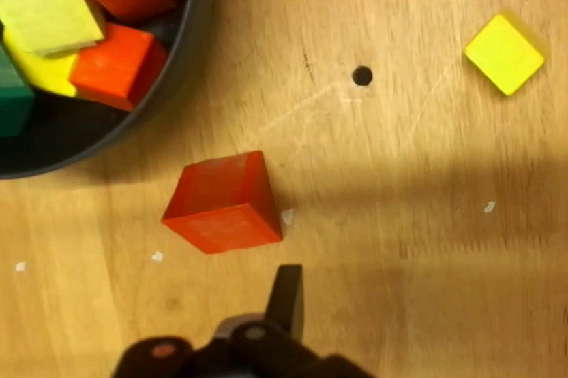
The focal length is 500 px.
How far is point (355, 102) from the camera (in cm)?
23.6
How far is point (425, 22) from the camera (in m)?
0.227
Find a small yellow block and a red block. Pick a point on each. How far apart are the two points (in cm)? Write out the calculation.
Small yellow block: pixel (504, 55), depth ≈ 20.7 cm
Red block: pixel (116, 65), depth ≈ 21.7 cm
Gap across the image ≈ 16.5 cm
Depth gap = 21.7 - 20.7 = 1.0 cm
Distance = √(gap across the image² + depth gap²) = √(16.5² + 1.0²) = 16.5 cm
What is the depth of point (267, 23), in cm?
23.3
